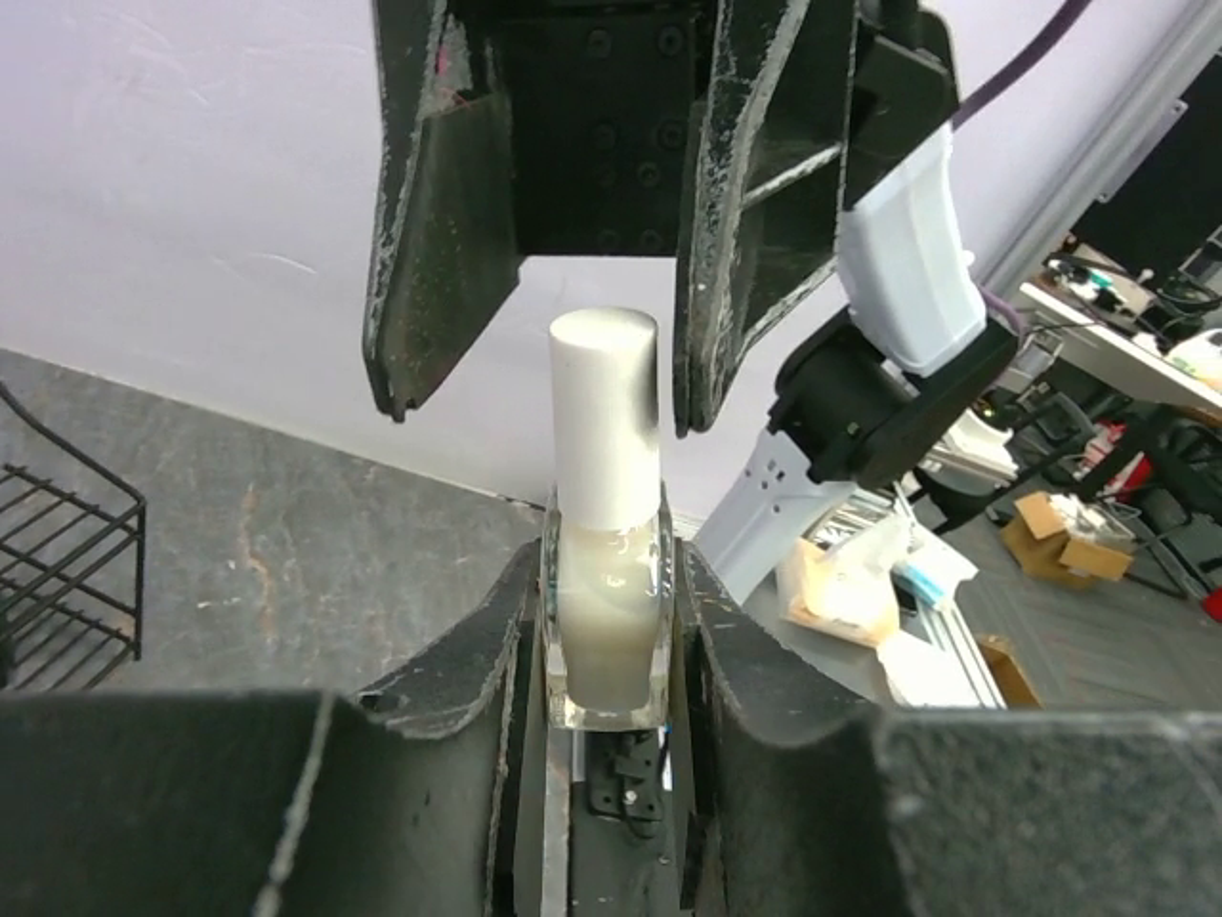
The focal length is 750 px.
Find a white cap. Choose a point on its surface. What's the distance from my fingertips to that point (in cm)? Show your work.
Where the fingertips would meet: pixel (614, 555), depth ≈ 14.9 cm
White cap: pixel (604, 348), depth ≈ 9.9 cm
Forward = object depth - fingertip depth = 9.9 - 14.9 = -5.0 cm
Right of the fingertips ≈ -0.1 cm
Down from the fingertips ≈ -3.4 cm
Total distance = √(forward² + right² + down²) = √((-5.0)² + (-0.1)² + (-3.4)²) = 6.0 cm
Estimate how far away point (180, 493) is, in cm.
67.8
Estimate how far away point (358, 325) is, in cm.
77.2
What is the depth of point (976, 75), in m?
0.642
